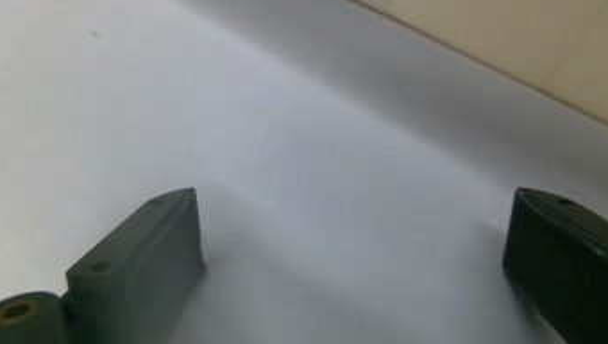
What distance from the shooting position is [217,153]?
0.381 feet

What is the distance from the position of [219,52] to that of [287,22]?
0.089 feet

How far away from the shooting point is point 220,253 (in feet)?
0.331

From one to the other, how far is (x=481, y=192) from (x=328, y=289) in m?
0.050

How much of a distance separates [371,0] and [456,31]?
1.30 inches

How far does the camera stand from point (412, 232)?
3.97 inches

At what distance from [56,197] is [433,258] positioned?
10.5 centimetres

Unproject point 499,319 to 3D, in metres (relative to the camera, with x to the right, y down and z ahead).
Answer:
(0.047, 0.035, 0.089)

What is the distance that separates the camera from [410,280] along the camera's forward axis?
0.095 metres

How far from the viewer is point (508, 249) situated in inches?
3.42

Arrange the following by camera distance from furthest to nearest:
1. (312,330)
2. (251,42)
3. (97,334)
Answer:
(251,42) > (312,330) > (97,334)

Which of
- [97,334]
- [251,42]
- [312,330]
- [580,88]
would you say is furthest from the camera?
[251,42]

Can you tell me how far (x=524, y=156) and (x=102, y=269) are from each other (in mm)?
109

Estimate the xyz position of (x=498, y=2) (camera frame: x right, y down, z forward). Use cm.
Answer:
(5.6, -4.9, 11.1)

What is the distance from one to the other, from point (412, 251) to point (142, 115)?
0.091 m

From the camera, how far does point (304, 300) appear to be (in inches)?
3.69

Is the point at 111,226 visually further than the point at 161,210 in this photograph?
Yes

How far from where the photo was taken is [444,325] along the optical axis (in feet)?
0.293

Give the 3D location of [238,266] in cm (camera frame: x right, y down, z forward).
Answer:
(-1.6, 2.4, 9.9)

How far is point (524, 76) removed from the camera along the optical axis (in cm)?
12.2

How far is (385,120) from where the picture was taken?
0.388 feet

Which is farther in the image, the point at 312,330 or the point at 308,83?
the point at 308,83
